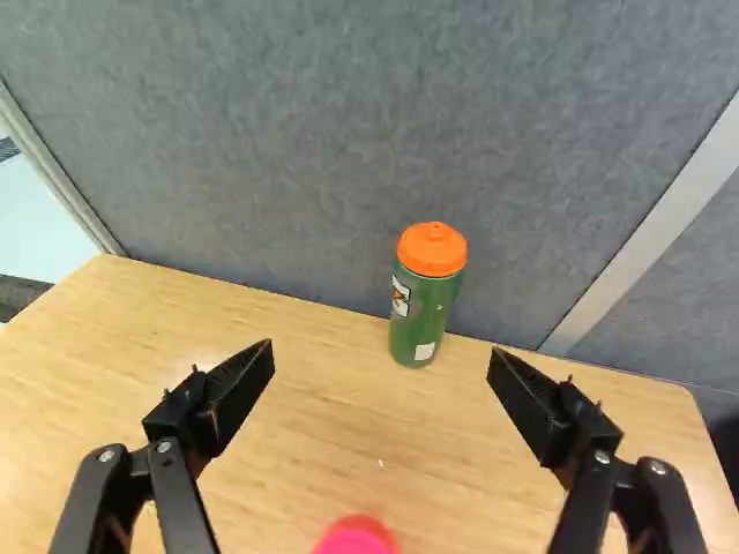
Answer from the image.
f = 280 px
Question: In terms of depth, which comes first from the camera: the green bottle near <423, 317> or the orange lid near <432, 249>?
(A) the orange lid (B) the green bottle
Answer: (A) the orange lid

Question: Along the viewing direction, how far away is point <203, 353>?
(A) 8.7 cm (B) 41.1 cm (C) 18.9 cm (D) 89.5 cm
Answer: (B) 41.1 cm

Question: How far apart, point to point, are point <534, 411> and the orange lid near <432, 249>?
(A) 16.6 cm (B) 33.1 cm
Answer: (A) 16.6 cm

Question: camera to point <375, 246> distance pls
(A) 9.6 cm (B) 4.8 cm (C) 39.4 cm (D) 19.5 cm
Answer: (C) 39.4 cm

